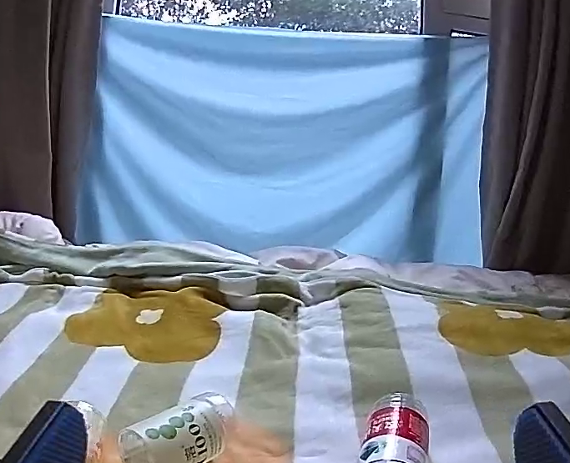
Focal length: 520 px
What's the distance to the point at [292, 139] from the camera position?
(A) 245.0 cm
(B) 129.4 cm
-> B
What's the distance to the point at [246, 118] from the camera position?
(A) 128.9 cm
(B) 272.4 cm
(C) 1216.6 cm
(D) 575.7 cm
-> A
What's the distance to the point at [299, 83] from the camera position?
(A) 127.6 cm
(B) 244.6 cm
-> A
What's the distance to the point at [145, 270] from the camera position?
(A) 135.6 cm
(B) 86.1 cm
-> B
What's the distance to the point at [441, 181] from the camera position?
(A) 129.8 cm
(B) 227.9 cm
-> A
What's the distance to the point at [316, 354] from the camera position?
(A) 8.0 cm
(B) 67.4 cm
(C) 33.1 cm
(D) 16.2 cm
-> B
